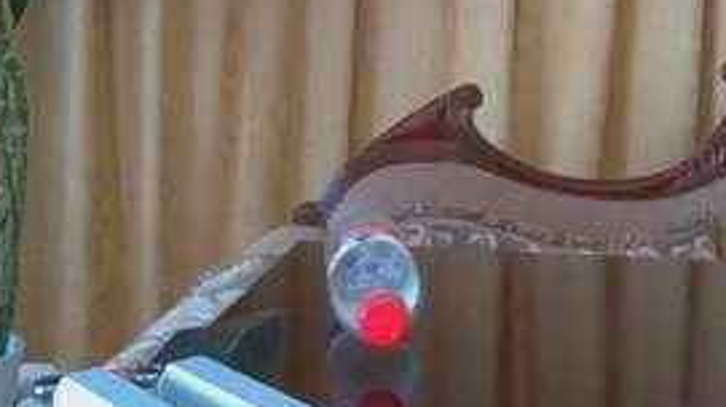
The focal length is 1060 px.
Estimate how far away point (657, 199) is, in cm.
212.3
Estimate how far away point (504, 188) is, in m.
2.119
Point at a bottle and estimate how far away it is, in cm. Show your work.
Location: (373, 271)
Opposite edges: (328, 283), (419, 283)
Span in the image = 419 − 328 = 91 px
Real span ≈ 6.2 cm
Distance = focal length × real span / span in the image = 1060 × 6.2 / 91 = 72.2 cm
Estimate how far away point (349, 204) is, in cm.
209.9
